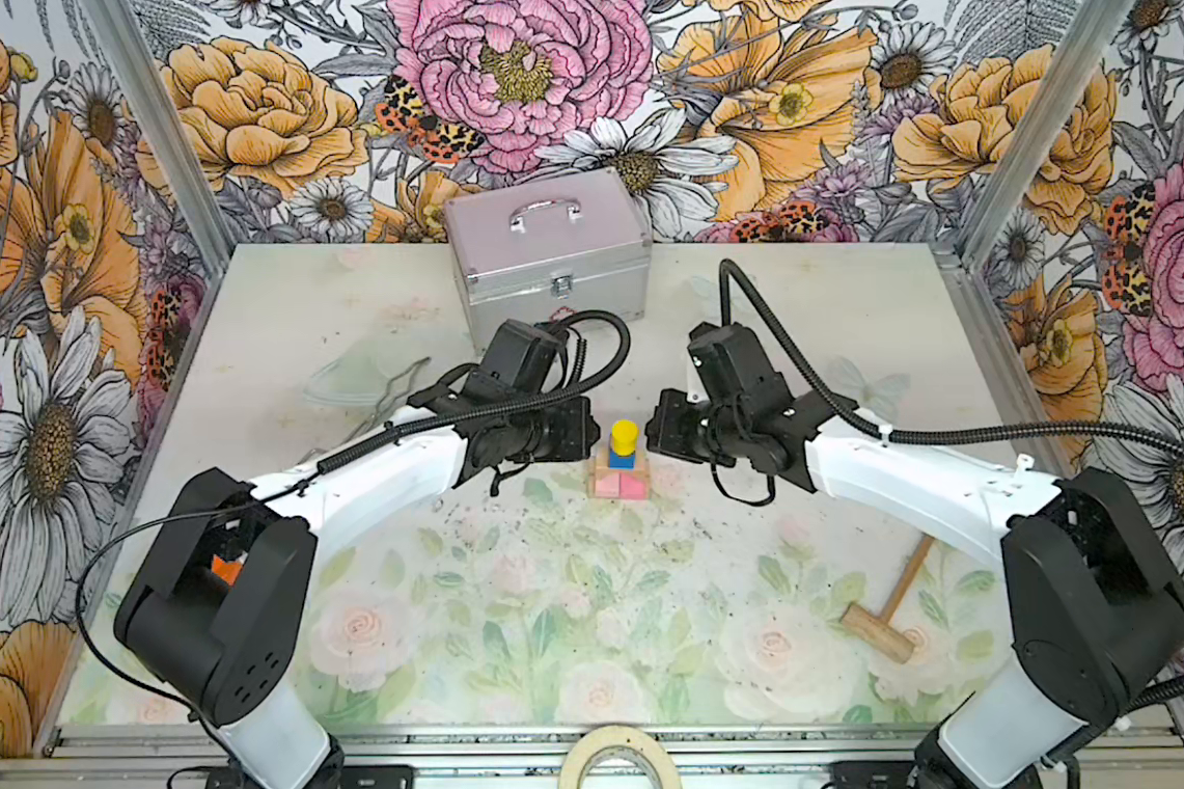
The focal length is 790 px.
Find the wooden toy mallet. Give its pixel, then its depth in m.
(876, 631), 0.840 m
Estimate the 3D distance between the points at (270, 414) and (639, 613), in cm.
53.6
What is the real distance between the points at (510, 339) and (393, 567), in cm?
36.5
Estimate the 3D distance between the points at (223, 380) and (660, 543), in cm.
61.9
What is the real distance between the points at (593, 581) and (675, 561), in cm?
9.8
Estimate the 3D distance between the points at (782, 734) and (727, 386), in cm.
39.5
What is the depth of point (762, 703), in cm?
82.1
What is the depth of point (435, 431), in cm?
60.7
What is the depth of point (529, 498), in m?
0.964
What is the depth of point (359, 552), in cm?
92.1
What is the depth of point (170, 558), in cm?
47.6
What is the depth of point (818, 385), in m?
0.625
